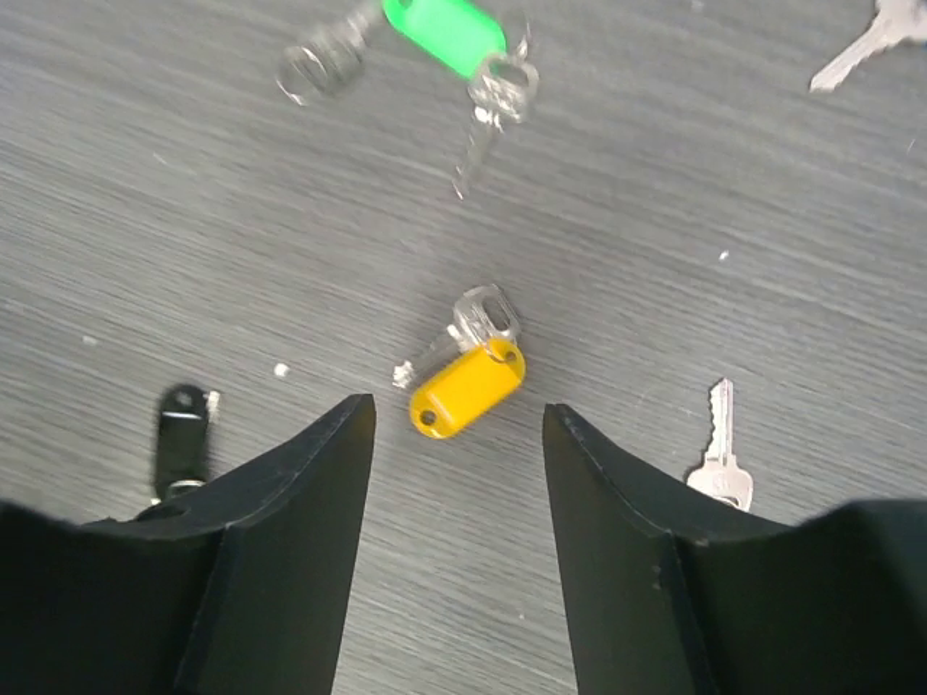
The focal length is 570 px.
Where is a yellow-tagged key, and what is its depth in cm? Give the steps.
Pixel: (484, 375)
Edge pixels: (416, 426), (518, 351)
Apparent size = √((518 - 416)² + (426 - 351)²) = 127 px
Actual size ≈ 4.8 cm
Depth = focal length · actual size / apparent size = 570 · 4.8 / 127 = 21.5 cm
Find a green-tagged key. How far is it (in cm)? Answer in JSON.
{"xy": [452, 29], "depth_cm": 20.5}
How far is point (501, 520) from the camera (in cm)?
21.7
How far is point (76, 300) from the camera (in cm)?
22.5
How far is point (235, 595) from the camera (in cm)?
6.1
